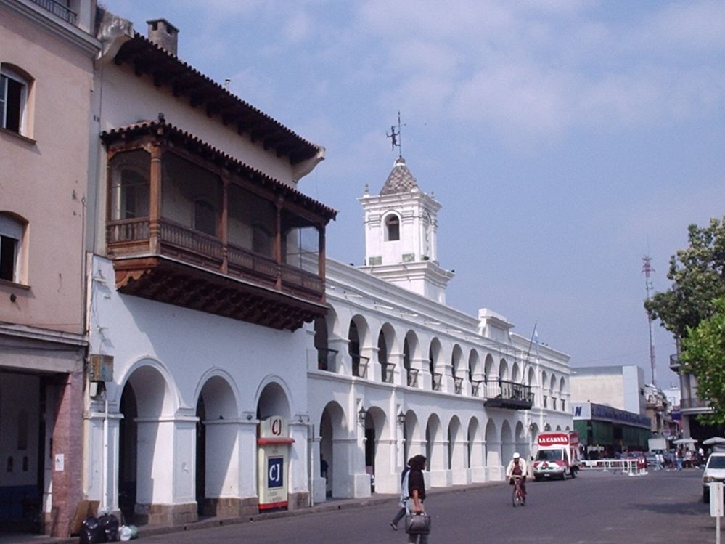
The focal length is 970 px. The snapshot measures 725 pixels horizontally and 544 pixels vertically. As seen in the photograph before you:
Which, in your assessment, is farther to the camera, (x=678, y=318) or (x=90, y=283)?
(x=678, y=318)

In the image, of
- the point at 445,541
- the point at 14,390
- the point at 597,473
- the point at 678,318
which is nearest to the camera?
the point at 445,541

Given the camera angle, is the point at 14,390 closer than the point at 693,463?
Yes

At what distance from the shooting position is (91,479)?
19.6 meters

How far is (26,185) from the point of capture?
18812 mm

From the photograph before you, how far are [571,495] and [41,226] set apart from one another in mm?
22484

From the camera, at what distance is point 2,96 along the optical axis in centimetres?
1867

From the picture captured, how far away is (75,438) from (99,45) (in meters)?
8.32

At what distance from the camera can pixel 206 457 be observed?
25031 mm

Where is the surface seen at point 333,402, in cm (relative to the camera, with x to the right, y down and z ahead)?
(-96, 431, 3197)

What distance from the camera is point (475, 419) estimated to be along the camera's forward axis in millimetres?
46594

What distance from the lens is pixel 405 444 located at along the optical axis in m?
38.8

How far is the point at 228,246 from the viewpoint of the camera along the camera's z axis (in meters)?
23.3

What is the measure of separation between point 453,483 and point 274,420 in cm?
1860

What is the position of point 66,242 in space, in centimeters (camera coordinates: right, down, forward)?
(-602, -60, 1969)

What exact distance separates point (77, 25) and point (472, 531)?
13.7 meters

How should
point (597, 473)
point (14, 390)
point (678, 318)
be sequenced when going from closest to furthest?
point (14, 390)
point (678, 318)
point (597, 473)

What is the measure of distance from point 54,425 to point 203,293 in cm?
497

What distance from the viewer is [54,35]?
19.8m

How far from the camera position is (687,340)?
2161 cm

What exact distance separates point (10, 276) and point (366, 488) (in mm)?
17906

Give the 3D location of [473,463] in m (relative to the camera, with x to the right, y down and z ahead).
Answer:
(5.33, 9.19, 46.47)
